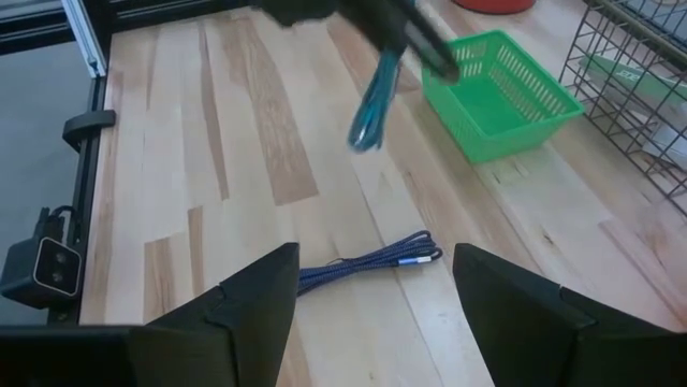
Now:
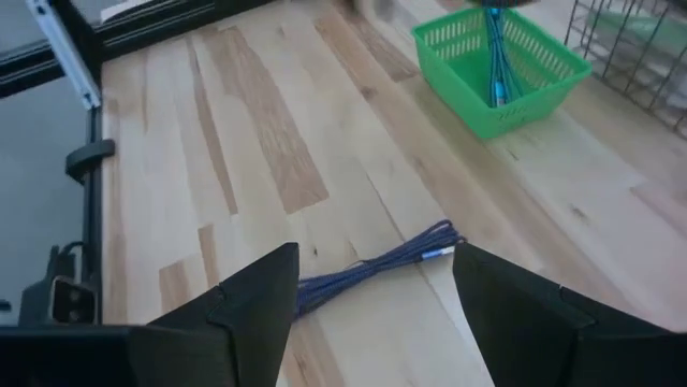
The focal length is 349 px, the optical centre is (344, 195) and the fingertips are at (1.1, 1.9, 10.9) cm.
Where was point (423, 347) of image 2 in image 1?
[389, 346]
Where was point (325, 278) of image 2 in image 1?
[305, 272]
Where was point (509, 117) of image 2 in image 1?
[500, 145]
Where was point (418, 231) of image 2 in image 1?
[398, 238]
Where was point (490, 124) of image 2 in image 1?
[481, 148]
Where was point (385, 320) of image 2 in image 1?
[357, 318]
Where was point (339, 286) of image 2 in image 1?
[317, 280]
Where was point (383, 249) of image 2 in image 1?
[363, 250]
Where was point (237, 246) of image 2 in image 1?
[224, 231]
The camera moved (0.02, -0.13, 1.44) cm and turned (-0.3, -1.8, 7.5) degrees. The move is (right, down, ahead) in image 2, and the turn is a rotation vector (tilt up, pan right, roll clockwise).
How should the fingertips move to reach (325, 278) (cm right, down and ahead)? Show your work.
Same point in image 1: (305, 272)
Lens distortion: small
With the camera's turn undone = (305, 272) rotated by (0.3, 1.8, -7.5) degrees = (326, 274)
Shift in y = 274 - 278 = -4 px, too small to triangulate
Depth ≈ 28.7 cm
Right of the camera = (x - centre x) * depth / focal length = (325 - 344) * 28.7 / 349 = -1.6 cm
Down from the camera = (y - centre y) * depth / focal length = (278 - 195) * 28.7 / 349 = 6.8 cm
From the fingertips = (right, down, depth) - fingertips = (-1.6, 6.8, 28.7) - (1.1, 1.9, 10.9) = (-2.7, 4.9, 17.8) cm
Between the fingers? no
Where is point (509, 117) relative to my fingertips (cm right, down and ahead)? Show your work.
Same point in image 1: (500, 145)
Lens distortion: small
With the camera's turn undone = (500, 145) rotated by (0.3, 1.8, -7.5) degrees = (505, 121)
Shift in x = 505 - 509 = -4 px, too small to triangulate
Depth ≈ 31.9 cm
Right of the camera = (x - centre x) * depth / focal length = (509 - 344) * 31.9 / 349 = 15.1 cm
Down from the camera = (y - centre y) * depth / focal length = (117 - 195) * 31.9 / 349 = -7.1 cm
From the fingertips = (right, down, depth) - fingertips = (15.1, -7.1, 31.9) - (1.1, 1.9, 10.9) = (14.0, -9.0, 21.0) cm
Between the fingers? no
